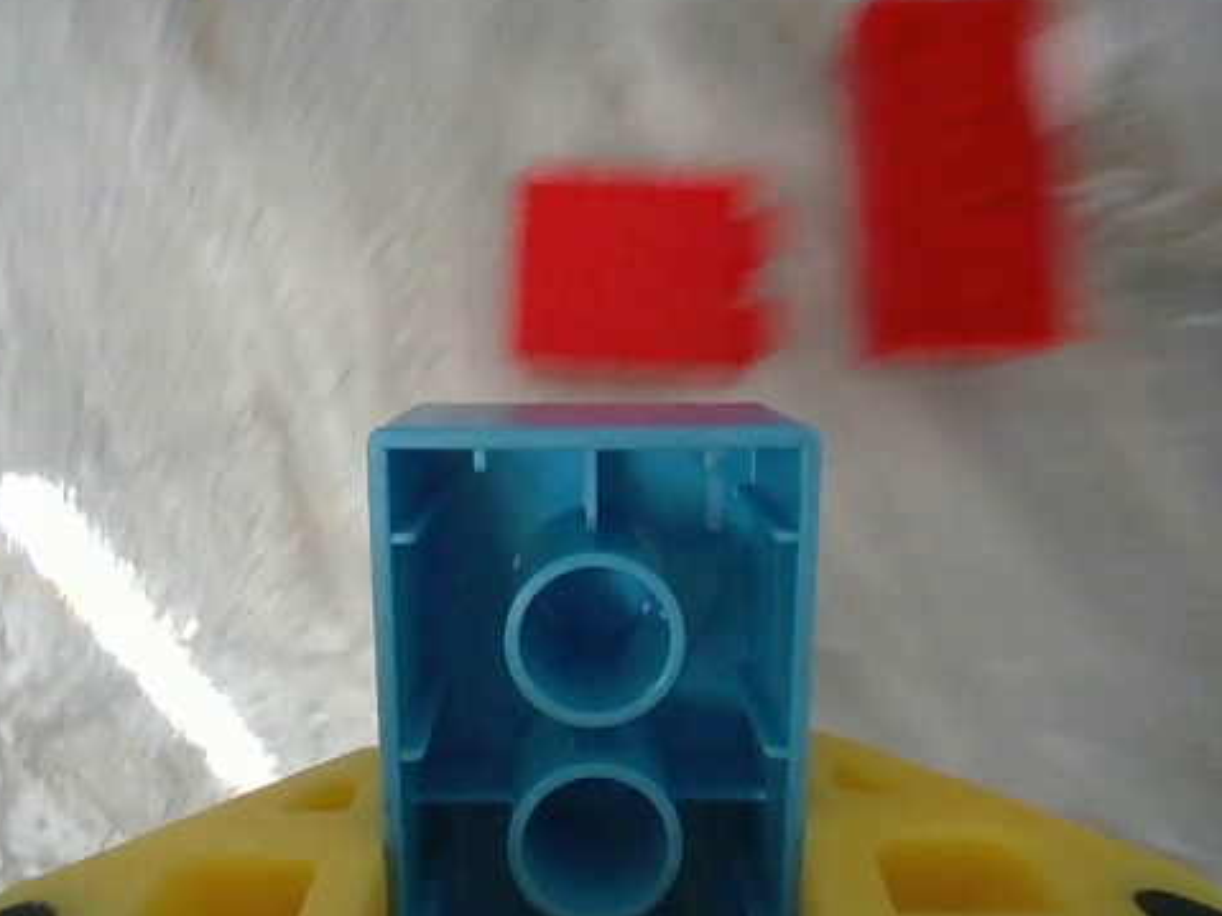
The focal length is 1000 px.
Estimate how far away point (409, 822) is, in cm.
7.2
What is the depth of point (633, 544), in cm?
7.4
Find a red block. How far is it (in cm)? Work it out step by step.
Location: (963, 230)
Edge pixels: (859, 173), (1058, 165)
Span in the image = sqrt((1058 - 859)^2 + (173 - 165)^2) = 199 px
Real span ≈ 3.3 cm
Distance from the camera = focal length * real span / span in the image = 1000 * 3.3 / 199 = 16.6 cm
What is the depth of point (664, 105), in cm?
19.5
